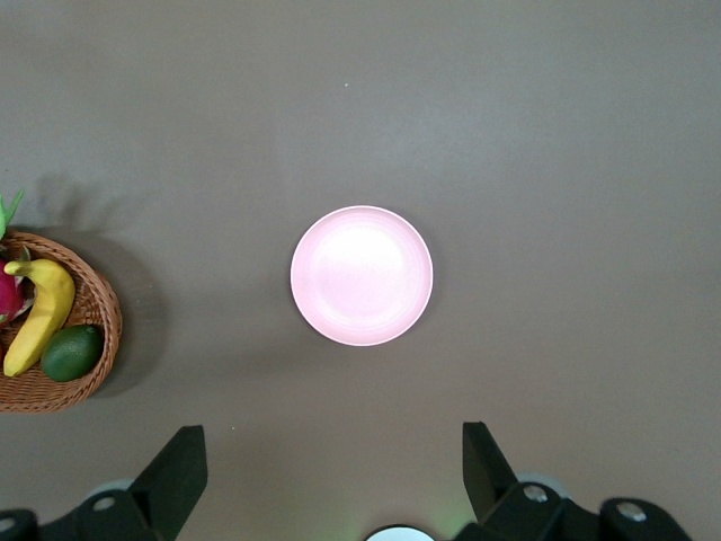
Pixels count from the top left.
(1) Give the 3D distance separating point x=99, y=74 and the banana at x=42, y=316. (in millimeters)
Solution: Around 332 millimeters.
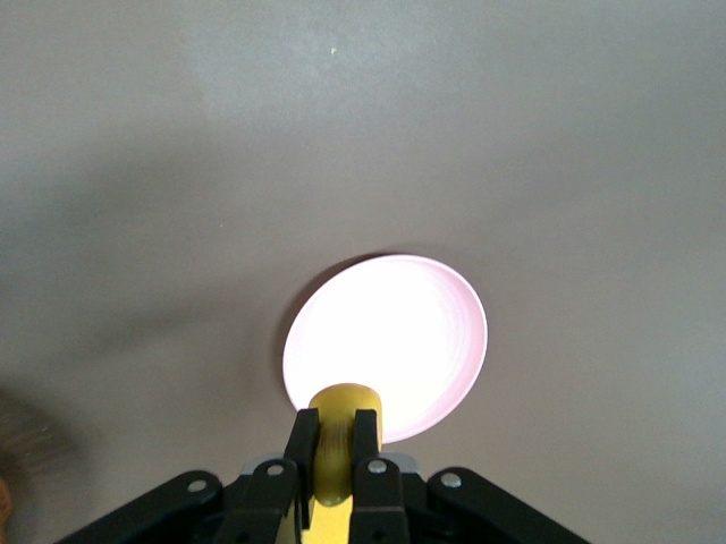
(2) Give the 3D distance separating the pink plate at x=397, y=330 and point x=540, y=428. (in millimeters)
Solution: Around 243 millimeters.
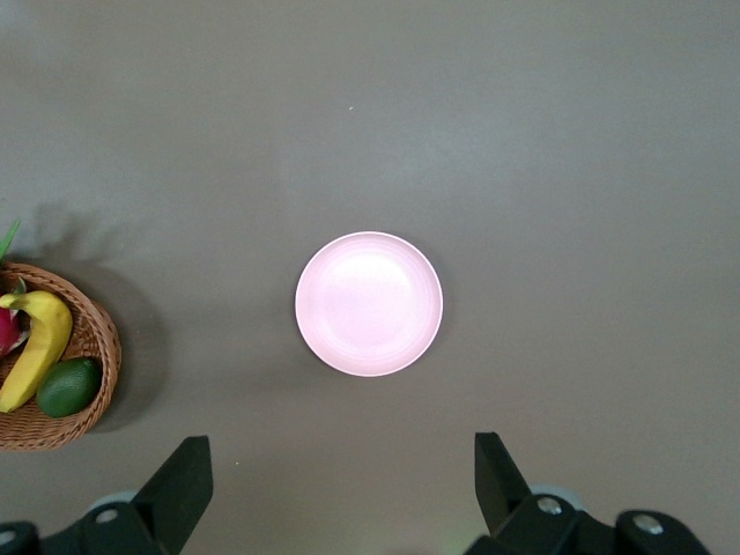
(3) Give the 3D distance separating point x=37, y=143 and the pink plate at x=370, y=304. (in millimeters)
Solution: Around 491 millimeters.
